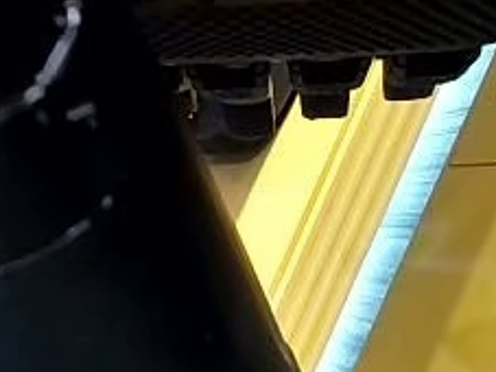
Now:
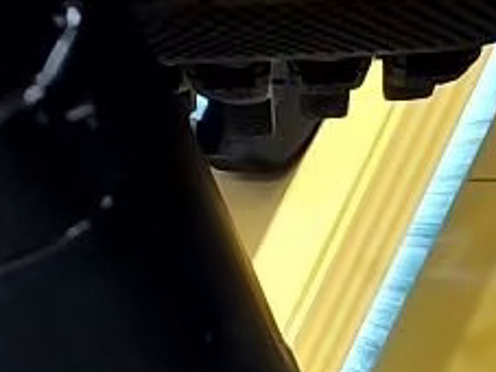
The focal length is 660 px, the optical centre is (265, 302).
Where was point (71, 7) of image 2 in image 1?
on the gripper
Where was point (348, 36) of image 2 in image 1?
on the gripper
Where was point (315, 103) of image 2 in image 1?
on the gripper
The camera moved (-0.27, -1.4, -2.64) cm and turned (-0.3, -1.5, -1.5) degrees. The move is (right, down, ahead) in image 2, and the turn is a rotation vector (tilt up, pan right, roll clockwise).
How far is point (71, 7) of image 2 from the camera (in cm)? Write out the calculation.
Same point in image 1: it moves with the camera, so can't triangulate
Estimated depth ~ 4.6 cm
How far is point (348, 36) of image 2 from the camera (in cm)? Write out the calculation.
Same point in image 1: it moves with the camera, so can't triangulate
Estimated depth ~ 6.9 cm
